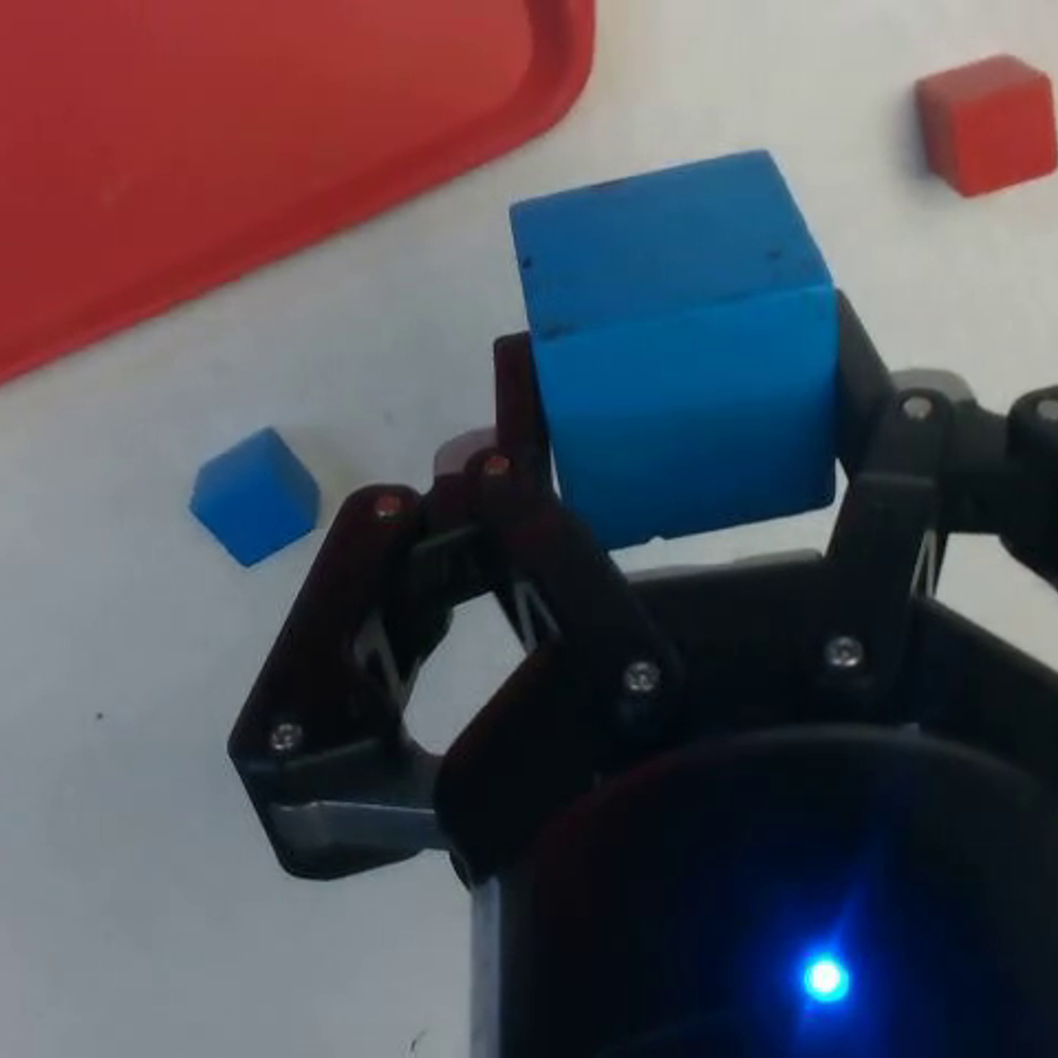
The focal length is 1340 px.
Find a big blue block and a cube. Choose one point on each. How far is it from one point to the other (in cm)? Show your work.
Big blue block: pixel (724, 391), depth ~ 19.9 cm
Cube: pixel (984, 111), depth ~ 37.2 cm
Offset in the image plane ~ 14.0 cm
Depth offset = 37.2 - 19.9 = 17.3 cm
Straight-line distance = sqrt(offset in the image plane**2 + depth offset**2) = sqrt(14.0**2 + 17.3**2) = 22.3 cm
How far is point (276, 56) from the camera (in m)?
0.384
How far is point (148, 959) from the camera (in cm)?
58.0
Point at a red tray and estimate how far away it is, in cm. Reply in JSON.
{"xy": [18, 175], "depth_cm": 39.8}
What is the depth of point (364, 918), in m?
0.570
